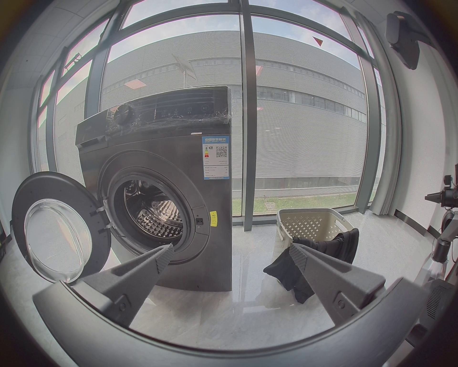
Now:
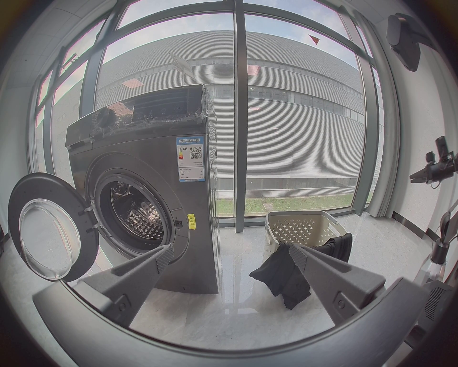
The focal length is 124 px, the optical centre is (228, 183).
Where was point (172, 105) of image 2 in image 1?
[198, 104]
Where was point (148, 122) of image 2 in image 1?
[173, 120]
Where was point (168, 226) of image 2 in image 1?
[188, 224]
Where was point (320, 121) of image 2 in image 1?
[324, 121]
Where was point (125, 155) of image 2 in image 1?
[146, 153]
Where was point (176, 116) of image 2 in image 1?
[203, 115]
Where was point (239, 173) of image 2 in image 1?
[248, 173]
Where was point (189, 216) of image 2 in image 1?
[211, 213]
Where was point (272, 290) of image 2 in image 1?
[284, 285]
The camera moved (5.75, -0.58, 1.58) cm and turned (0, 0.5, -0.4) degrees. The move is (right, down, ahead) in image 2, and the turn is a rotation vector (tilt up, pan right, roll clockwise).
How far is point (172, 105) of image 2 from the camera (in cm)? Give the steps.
Same point in image 1: (198, 104)
Lens distortion: too large to triangulate
Depth ≈ 24.5 cm
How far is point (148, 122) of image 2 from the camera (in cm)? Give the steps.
Same point in image 1: (173, 120)
Lens distortion: too large to triangulate
Depth ≈ 24.8 cm
